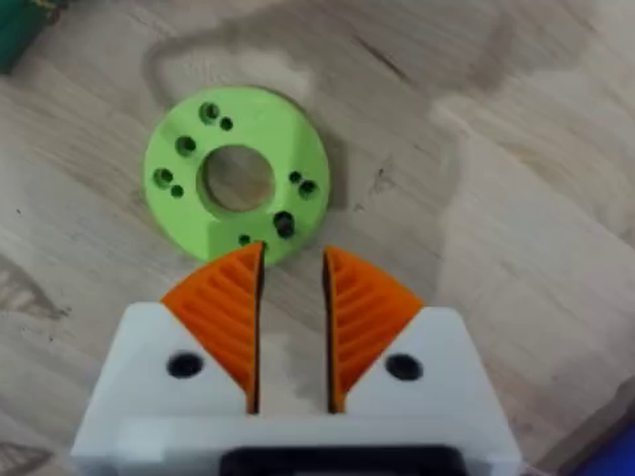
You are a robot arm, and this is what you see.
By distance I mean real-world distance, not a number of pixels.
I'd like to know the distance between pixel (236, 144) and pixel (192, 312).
approx. 12.2 centimetres
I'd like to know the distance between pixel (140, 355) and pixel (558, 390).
approx. 27.2 centimetres
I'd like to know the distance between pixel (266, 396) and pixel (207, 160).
approx. 15.1 centimetres
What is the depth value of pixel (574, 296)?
approx. 28.0 centimetres
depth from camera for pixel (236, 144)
approx. 23.7 centimetres
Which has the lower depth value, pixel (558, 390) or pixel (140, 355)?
pixel (140, 355)
